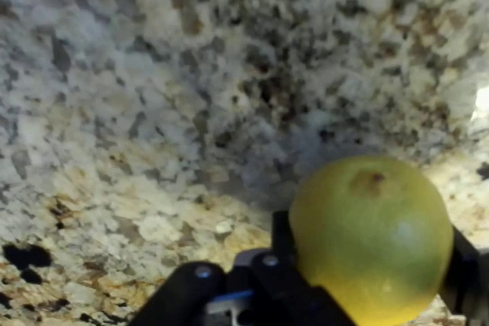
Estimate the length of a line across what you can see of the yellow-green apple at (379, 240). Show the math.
Physical size ≈ 5.5 cm
Opposite edges: (309, 177), (438, 293)
Apparent size = √((438 − 309)² + (293 − 177)²) = 173 px
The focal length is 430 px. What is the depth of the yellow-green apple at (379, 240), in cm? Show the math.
Depth = focal length × physical size / apparent size = 430 × 5.5 / 173 = 13.7 cm
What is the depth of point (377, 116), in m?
0.154
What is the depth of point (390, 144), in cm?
16.0
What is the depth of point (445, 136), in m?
0.157
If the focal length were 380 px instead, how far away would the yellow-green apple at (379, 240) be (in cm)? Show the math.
Depth = focal length × physical size / apparent size = 380 × 5.5 / 173 = 12.1 cm
